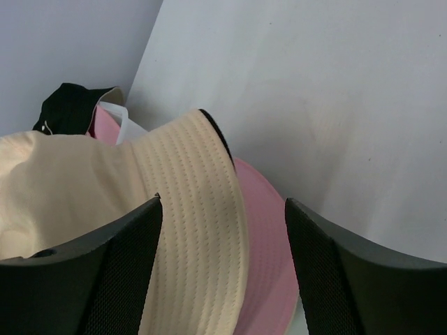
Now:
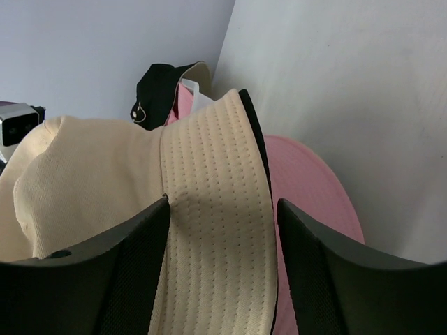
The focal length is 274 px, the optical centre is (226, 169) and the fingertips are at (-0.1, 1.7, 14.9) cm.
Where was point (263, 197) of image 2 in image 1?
[236, 193]
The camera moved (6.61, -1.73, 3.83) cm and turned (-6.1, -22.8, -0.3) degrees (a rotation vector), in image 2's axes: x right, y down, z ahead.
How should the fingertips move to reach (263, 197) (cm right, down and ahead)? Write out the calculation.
Same point in image 1: (236, 193)
Lens distortion: small
Corrected for the turn = (236, 193) rotated by (6.1, 22.8, 0.3) degrees = (353, 165)
Shift in x = 353 - 263 = 90 px
Pixels from centre = 353 - 226 = 127 px
Depth = (focal length * move right - pixels from centre * move ahead) / shift = (274 * 6.61 - 127 * 3.83) / 90 = (1811.14 - 486.41) / 90 = 1324.73 / 90 = 14.7 cm
Right of the camera = (x - centre x) * depth / focal length = (263 - 226) * 14.7 / 274 = 2.0 cm
Down from the camera = (y - centre y) * depth / focal length = (197 - 169) * 14.7 / 274 = 1.5 cm
From the fingertips = (right, down, depth) - fingertips = (2.0, 1.5, 14.7) - (-0.1, 1.7, 14.9) = (2.1, -0.2, -0.2) cm
Between the fingers? maybe
